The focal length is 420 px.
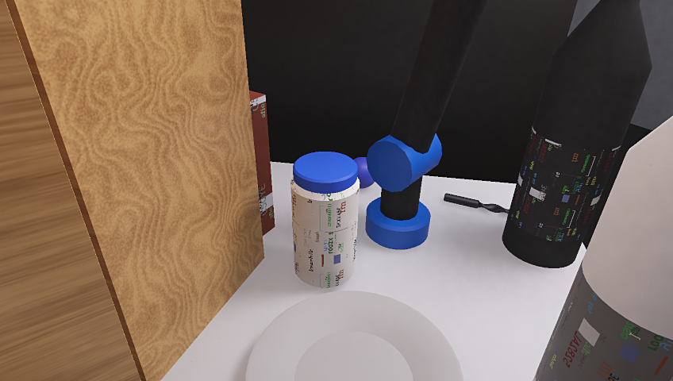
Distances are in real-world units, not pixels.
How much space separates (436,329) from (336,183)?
16.6 centimetres

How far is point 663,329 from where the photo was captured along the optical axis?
225 mm

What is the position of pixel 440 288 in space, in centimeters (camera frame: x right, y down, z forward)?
(11.6, 10.9, 47.2)

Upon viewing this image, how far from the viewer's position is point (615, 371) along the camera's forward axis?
252mm

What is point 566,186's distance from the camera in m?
0.449

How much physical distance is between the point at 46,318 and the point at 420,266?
367mm

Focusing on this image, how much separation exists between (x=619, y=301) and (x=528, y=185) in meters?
0.257

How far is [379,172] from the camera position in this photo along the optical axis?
493 mm

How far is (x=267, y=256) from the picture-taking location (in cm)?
51.3

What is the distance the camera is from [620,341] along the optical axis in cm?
24.4

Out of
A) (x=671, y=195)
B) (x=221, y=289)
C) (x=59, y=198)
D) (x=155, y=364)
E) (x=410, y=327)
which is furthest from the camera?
(x=221, y=289)

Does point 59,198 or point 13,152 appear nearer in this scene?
point 13,152

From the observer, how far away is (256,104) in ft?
1.519

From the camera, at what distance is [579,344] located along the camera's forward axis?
270mm

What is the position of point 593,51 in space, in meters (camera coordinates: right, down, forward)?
(0.236, -0.128, 0.390)

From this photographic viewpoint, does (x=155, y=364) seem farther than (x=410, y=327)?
No

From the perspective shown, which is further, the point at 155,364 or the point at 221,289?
the point at 221,289

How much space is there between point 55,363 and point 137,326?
2.24 inches

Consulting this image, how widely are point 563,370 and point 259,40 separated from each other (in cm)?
70.0

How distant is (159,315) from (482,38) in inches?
25.54

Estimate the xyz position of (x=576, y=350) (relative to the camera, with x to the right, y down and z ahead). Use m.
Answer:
(0.154, 0.103, 0.273)

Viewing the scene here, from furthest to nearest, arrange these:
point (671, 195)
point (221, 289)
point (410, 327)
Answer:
point (221, 289), point (410, 327), point (671, 195)

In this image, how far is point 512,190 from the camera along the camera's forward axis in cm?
65.7
